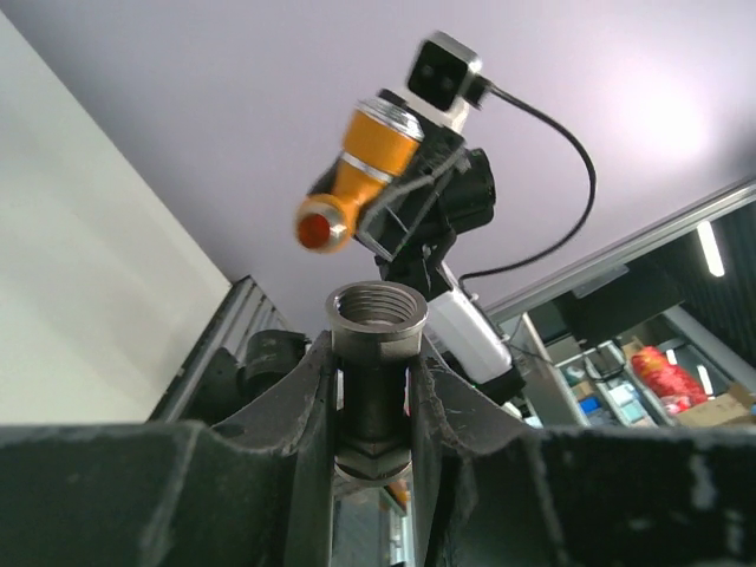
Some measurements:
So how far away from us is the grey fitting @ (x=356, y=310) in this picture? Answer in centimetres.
13 centimetres.

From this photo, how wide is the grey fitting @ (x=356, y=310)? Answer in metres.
0.02 metres.

